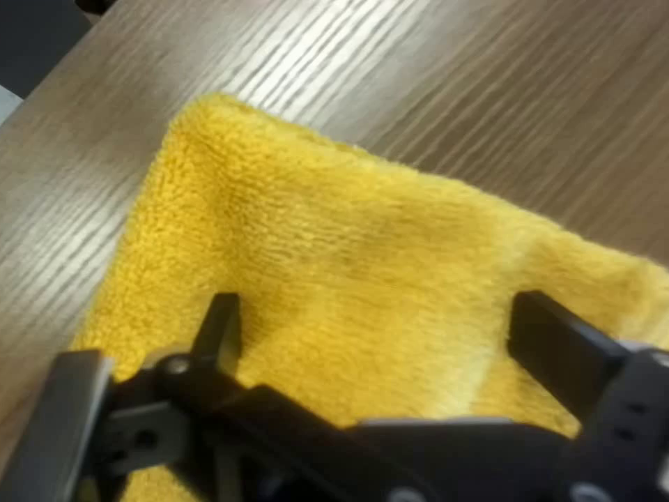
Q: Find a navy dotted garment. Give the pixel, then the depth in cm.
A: This photo doesn't show any navy dotted garment.
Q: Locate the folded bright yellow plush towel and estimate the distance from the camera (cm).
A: 332,279, 15 cm
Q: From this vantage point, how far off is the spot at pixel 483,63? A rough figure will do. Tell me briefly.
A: Depth: 17 cm.
